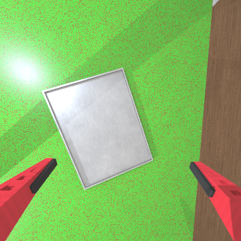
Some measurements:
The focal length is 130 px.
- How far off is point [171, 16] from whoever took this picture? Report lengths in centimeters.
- 40.1 cm
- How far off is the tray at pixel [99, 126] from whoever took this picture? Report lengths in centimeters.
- 35.7 cm
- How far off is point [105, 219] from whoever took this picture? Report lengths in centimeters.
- 35.5 cm
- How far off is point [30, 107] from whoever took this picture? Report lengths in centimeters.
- 33.4 cm
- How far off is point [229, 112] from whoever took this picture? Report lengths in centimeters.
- 143.7 cm
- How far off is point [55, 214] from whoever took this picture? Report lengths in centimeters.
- 33.4 cm
